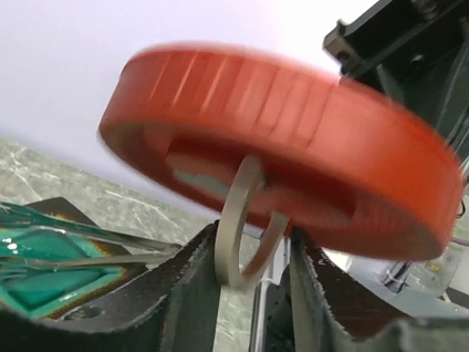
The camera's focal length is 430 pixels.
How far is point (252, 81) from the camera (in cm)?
9.0
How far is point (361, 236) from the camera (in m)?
0.152
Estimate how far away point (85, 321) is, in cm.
6.9
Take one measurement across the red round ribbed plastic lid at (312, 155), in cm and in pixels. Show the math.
Actual size ≈ 9.5 cm
Endpoints: (115, 90), (459, 204)
Size in the image = √((459 − 115)² + (204 − 90)²) = 362 px
